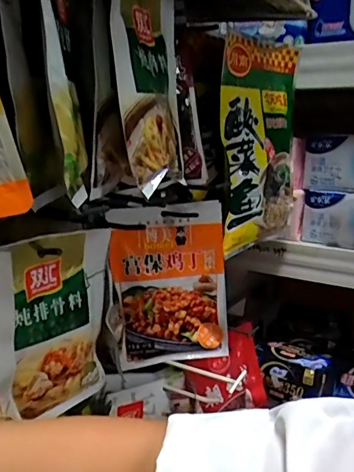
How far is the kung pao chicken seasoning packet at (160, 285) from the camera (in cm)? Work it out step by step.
Endpoints: (166, 205), (166, 362)
Physical size ≈ 19.8 cm
Size in pixels = 362 − 205 = 157 px
Focal length ≈ 460 px
Distance = focal length × physical size / size in pixels = 460 × 19.8 / 157 = 58.0 cm
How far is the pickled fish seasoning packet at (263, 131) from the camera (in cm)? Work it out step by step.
Endpoints: (239, 34), (228, 259)
Physical size ≈ 31.6 cm
Size in pixels = √((239 − 228)² + (259 − 34)²) = 225 px
Distance = focal length × physical size / size in pixels = 460 × 31.6 / 225 = 64.6 cm
